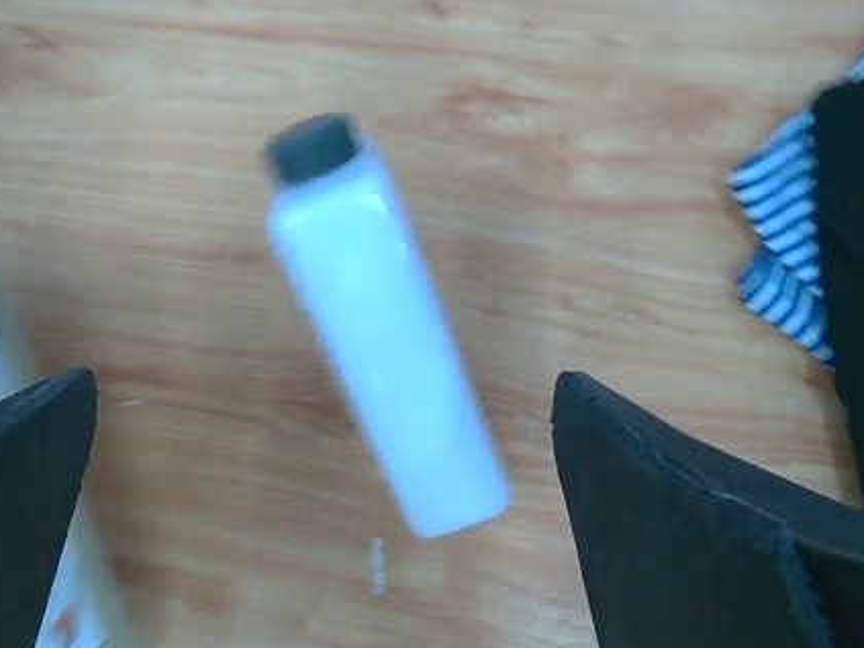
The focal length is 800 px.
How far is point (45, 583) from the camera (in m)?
0.13
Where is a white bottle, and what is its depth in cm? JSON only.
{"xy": [336, 221], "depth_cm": 28.7}
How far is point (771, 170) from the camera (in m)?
0.40
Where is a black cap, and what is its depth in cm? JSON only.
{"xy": [313, 148], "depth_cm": 29.2}
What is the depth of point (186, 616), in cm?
39.7
